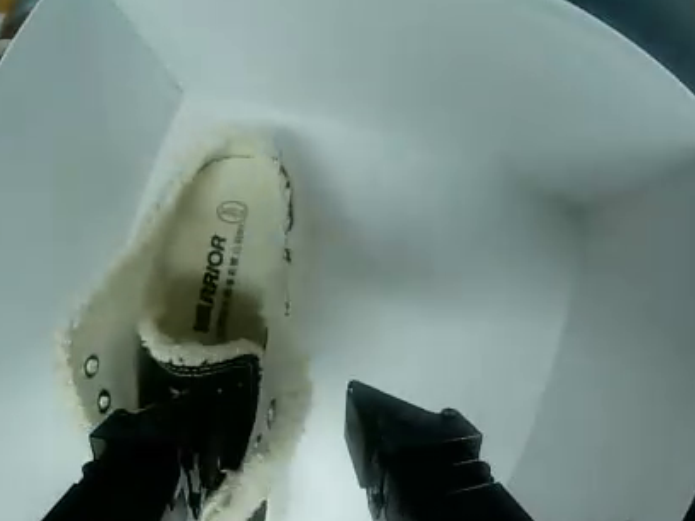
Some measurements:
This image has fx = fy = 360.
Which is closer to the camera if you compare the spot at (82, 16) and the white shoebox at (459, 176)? the spot at (82, 16)
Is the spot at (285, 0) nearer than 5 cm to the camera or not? no
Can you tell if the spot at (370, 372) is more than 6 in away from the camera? yes
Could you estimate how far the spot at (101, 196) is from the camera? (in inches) 6.4 in
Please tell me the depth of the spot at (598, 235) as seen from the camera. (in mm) 192 mm
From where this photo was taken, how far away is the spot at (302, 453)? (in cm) 19.4 cm
